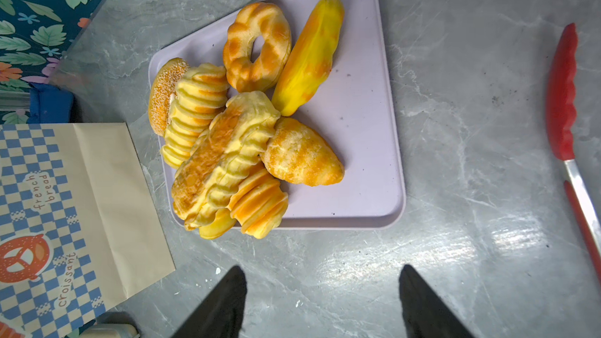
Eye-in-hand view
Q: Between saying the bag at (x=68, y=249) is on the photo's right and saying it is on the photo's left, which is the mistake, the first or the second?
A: The first.
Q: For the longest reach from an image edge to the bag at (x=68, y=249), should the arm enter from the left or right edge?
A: Right.
